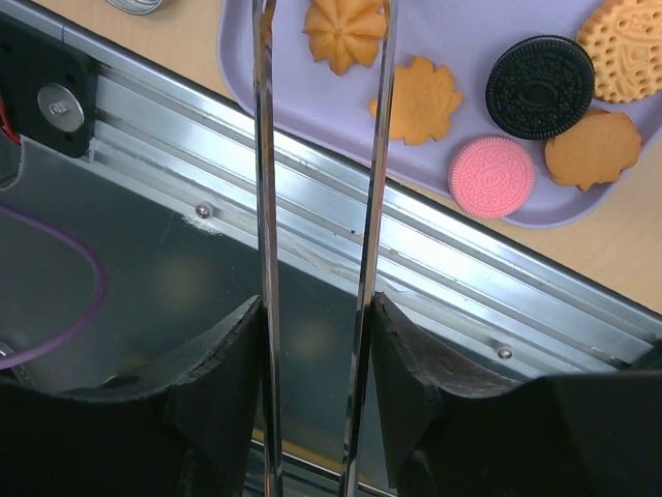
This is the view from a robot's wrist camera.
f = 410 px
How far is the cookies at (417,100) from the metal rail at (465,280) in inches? 5.1 inches
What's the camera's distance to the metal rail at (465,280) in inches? 10.9 inches
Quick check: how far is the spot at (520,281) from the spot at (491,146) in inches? 4.0 inches
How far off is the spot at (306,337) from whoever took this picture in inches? 13.0 inches
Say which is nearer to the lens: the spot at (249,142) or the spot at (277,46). The spot at (277,46)
